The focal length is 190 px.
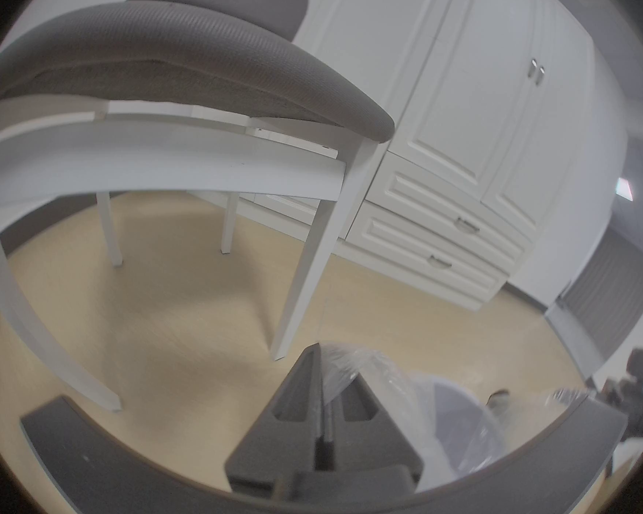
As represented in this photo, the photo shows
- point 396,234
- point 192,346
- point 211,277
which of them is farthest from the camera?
point 396,234

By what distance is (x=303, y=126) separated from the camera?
0.682 feet

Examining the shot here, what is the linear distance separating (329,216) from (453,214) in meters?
0.622

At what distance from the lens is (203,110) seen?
1.845 feet

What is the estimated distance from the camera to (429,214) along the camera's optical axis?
614 mm

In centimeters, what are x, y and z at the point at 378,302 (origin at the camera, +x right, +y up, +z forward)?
(19.5, -15.9, 63.4)

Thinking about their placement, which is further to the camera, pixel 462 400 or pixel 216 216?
pixel 216 216

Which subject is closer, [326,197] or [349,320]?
[326,197]

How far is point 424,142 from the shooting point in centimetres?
50.8

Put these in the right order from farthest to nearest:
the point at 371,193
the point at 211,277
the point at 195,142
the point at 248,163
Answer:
the point at 371,193
the point at 211,277
the point at 248,163
the point at 195,142

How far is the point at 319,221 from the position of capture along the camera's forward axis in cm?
20.5

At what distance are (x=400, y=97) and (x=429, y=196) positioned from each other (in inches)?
13.32

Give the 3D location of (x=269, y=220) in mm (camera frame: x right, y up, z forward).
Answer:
(-216, 152, 774)

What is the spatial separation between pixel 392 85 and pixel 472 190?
0.447 m

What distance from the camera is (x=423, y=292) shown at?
30.98 inches

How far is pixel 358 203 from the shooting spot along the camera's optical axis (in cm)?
66.5

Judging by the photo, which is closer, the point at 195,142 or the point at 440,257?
the point at 195,142

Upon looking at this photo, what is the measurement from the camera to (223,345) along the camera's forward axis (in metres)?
0.345

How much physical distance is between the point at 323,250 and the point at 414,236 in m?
0.580

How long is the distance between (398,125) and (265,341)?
2.341ft

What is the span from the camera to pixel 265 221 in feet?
2.558

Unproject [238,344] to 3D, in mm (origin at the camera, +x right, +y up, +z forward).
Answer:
(-174, -184, 360)

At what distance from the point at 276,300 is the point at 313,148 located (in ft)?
1.655
